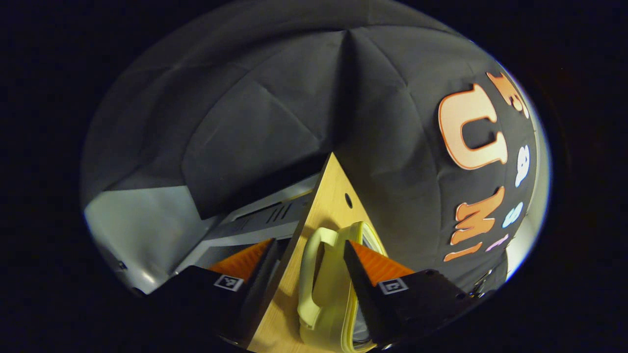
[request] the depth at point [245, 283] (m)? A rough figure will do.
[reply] 0.07 m
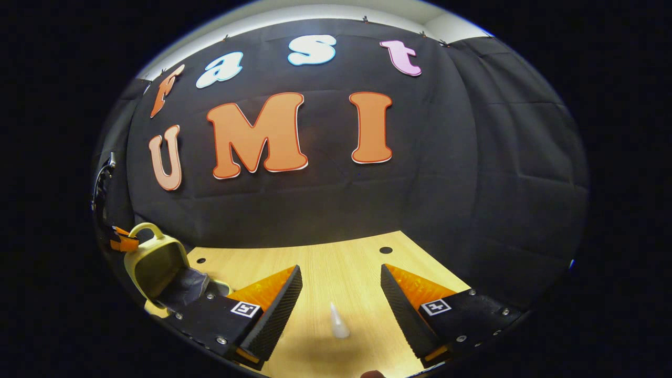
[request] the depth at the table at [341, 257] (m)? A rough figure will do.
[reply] 0.59 m
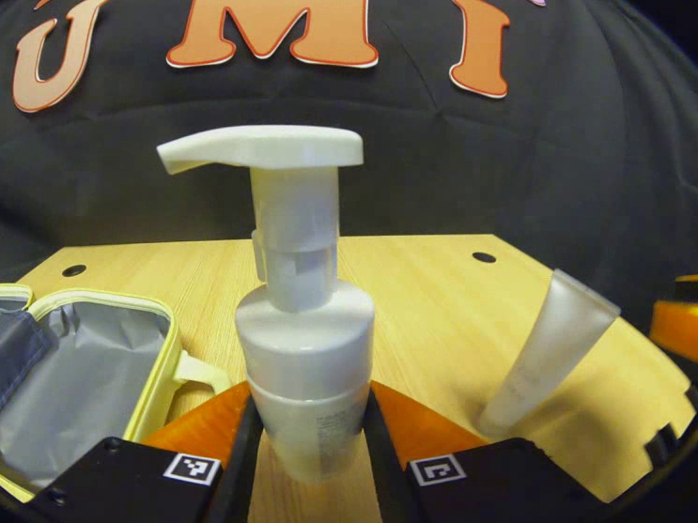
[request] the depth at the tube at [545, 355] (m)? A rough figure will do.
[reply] 0.14 m
